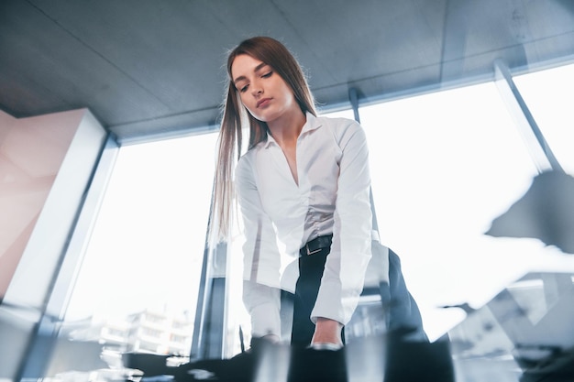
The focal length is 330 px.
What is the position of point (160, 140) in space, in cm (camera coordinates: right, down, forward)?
(-48, -19, 126)

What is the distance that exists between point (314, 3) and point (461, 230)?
3.32 feet

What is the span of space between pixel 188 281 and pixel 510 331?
78cm

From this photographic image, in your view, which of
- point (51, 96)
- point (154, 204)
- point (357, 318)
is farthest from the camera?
point (51, 96)

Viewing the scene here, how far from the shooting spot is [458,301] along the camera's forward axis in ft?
2.25

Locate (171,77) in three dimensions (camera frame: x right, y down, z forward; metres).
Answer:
(-0.48, -0.47, 1.35)

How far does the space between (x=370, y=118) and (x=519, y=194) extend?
45 cm

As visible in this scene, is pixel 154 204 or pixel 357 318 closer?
pixel 357 318

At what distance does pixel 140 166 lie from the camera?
1.25 metres

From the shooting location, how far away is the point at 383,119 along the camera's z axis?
103 cm

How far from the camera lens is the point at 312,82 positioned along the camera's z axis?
1082 millimetres

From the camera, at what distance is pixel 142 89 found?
1350 millimetres

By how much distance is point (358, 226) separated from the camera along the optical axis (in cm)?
69

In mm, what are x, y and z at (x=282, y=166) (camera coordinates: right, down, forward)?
(-11, -63, 842)

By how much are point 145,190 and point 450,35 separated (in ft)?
3.94

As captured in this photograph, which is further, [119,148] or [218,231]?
[119,148]

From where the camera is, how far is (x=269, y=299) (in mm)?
722

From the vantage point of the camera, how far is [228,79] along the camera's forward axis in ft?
3.42

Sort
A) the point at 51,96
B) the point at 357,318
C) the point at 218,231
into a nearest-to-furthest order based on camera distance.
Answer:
1. the point at 357,318
2. the point at 218,231
3. the point at 51,96

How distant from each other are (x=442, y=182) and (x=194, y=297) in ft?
2.44

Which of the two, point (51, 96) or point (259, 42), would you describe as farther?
point (51, 96)

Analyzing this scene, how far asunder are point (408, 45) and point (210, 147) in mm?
786

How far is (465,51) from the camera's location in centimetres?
108
